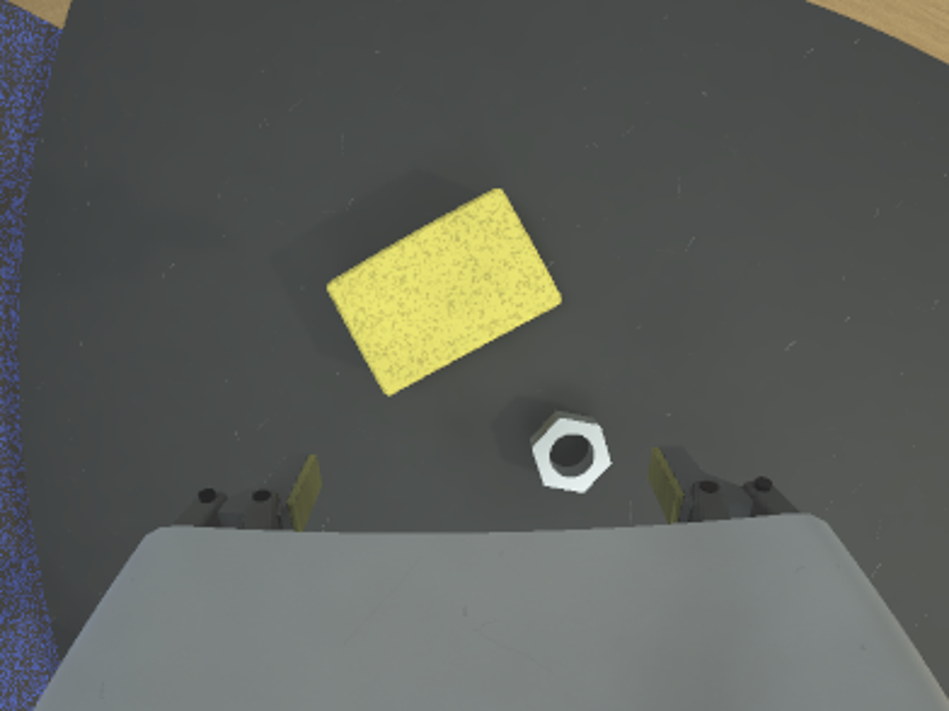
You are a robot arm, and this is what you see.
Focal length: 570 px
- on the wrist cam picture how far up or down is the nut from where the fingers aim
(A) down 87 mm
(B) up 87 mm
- A
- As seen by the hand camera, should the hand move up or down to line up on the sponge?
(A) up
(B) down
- A
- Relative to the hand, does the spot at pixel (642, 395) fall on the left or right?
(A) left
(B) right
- B
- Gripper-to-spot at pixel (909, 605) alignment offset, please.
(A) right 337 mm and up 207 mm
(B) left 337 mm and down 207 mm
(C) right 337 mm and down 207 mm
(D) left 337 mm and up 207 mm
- C
